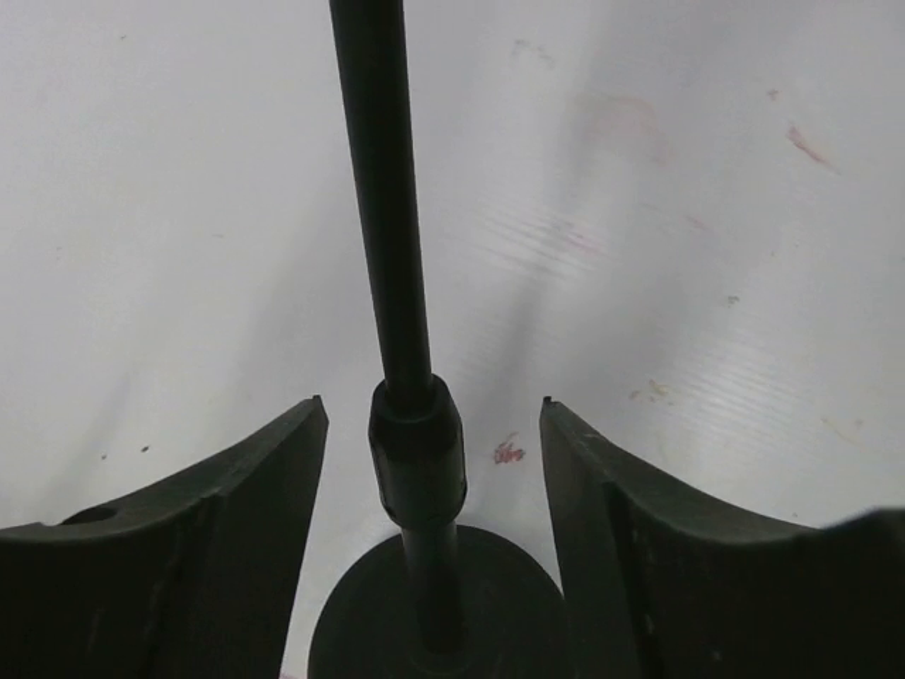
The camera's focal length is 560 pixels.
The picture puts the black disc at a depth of 0.24 metres.
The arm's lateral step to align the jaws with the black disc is 0.03 metres to the left.
